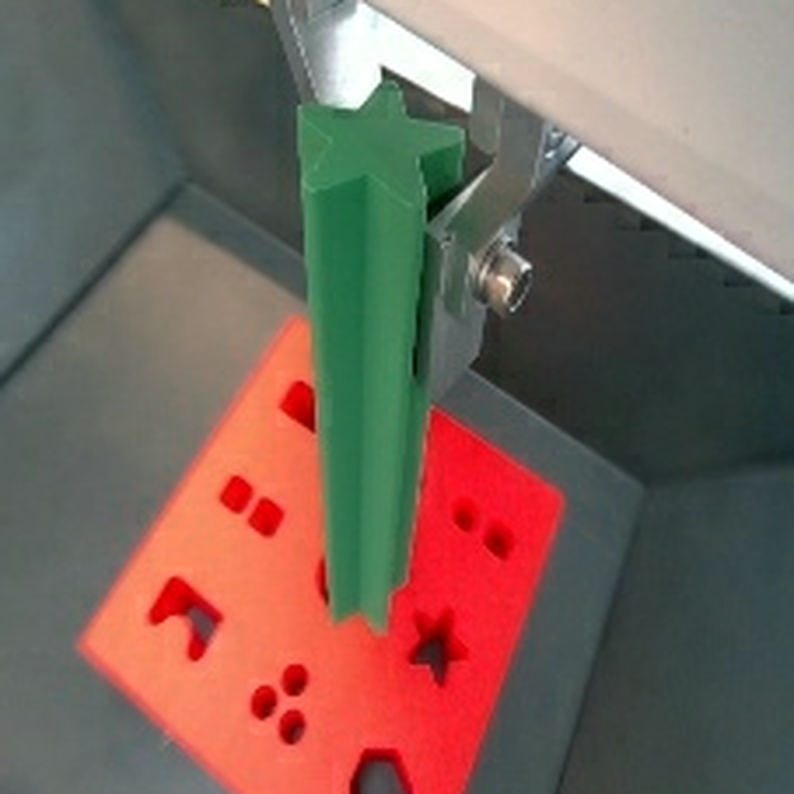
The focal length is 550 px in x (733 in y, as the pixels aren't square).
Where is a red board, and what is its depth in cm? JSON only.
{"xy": [218, 627], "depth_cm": 33.8}
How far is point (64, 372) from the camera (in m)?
0.463
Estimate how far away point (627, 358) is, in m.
0.402
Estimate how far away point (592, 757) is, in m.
0.348
